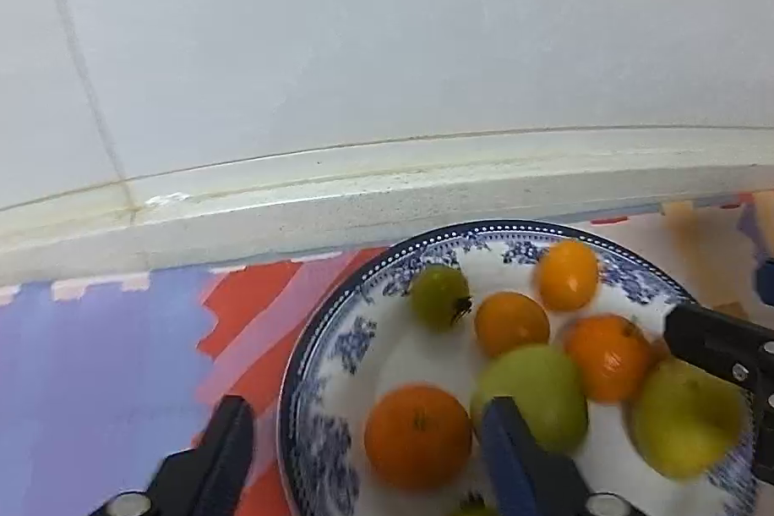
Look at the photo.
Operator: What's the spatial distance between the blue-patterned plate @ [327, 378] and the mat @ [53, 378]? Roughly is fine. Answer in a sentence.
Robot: My estimate is 15 centimetres.
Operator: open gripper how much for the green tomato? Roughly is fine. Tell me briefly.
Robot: Close to 3 centimetres.
